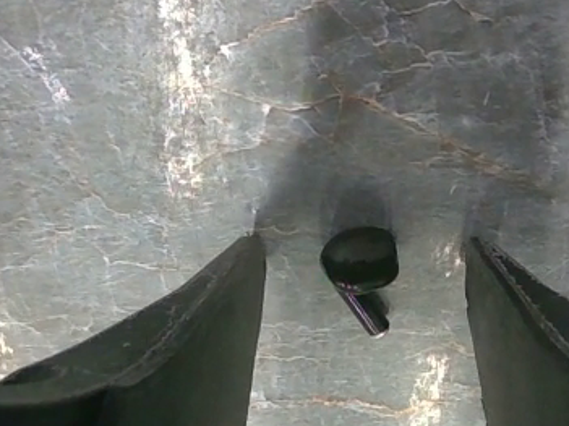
Of the two, the black earbud @ [362, 264] and the spot at pixel [29, 349], the farther is the spot at pixel [29, 349].
Of the two, the spot at pixel [556, 133] and the spot at pixel [4, 198], the farther is the spot at pixel [4, 198].
Of the two, the spot at pixel [23, 132] and the spot at pixel [532, 347], the farther is the spot at pixel [23, 132].
The range from the camera to the spot at pixel [219, 102] is 14 centimetres.
Looking through the camera, the spot at pixel [115, 144] is about 15 centimetres away.
Between the black earbud @ [362, 264] and the spot at pixel [4, 198], the distance is 9 centimetres.
A string stretched from the spot at pixel [532, 347] to the spot at pixel [556, 133] would measure 6 centimetres.
